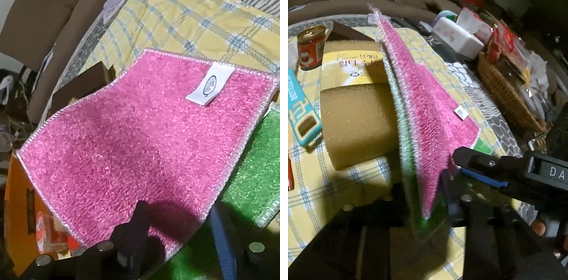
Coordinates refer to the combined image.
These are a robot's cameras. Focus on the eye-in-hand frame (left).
**Does the spot at <115, 20> lie beyond 19 cm of the camera? Format: JSON**
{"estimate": true}

**How far does the spot at <191, 24> lie from the point of view of this shot (cm)? Format: JSON**
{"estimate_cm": 18.9}

**Estimate how far the spot at <191, 24> lies from the green cloth @ <273, 164> in the physical scene. (in cm) Format: JSON**
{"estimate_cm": 16.3}

**Does the camera see the spot at <23, 141> at a greater distance than the green cloth @ <273, 164>? Format: JSON**
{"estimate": true}

**From the camera's point of view, is the spot at <178, 37> more than 30 cm away? Format: JSON**
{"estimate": false}

